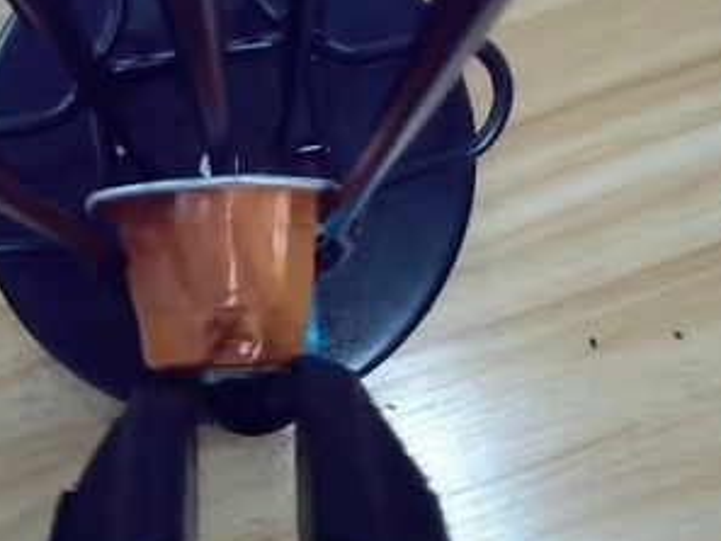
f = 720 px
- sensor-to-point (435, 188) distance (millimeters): 168
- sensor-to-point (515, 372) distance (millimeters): 174
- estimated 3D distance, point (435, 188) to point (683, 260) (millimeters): 60
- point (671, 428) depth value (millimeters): 177
